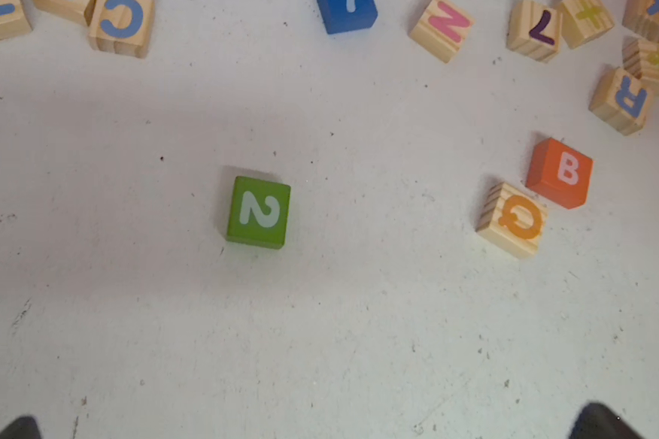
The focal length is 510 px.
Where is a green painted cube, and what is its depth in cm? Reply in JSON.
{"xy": [262, 198], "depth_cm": 25.8}
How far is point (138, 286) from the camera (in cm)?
24.8
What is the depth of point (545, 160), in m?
0.298
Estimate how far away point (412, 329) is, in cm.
26.7
